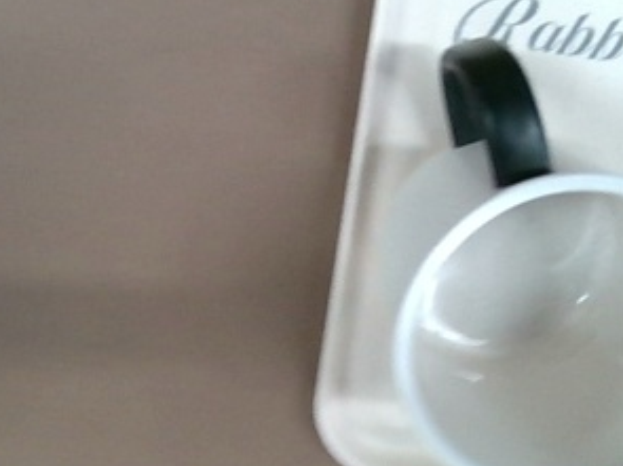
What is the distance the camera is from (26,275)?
29.8 centimetres

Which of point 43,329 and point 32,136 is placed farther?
point 43,329

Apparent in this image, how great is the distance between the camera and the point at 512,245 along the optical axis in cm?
29.5

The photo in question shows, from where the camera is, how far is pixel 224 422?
31.9 centimetres

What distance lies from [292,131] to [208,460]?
13.5 cm

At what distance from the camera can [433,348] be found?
0.30 metres

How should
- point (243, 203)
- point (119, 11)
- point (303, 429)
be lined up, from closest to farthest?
point (119, 11)
point (243, 203)
point (303, 429)

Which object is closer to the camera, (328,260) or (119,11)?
(119,11)

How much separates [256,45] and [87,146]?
2.70 inches

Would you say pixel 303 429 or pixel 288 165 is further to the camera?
pixel 303 429

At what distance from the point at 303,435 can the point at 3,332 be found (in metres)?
0.12

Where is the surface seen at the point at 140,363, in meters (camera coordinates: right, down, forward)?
(-0.065, 0.049, 0.310)

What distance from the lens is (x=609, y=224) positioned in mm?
292

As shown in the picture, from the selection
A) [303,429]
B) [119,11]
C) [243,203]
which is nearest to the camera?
[119,11]

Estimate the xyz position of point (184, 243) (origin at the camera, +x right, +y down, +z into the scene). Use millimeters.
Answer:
(-46, 4, 297)

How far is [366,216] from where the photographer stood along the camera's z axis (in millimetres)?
292

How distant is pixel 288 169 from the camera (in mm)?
291

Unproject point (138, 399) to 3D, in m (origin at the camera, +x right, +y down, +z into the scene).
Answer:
(-0.066, 0.064, 0.314)

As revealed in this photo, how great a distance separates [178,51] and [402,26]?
0.08m

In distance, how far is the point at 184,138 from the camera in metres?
0.29

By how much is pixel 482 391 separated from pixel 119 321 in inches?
5.32

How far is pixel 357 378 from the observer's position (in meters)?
0.31
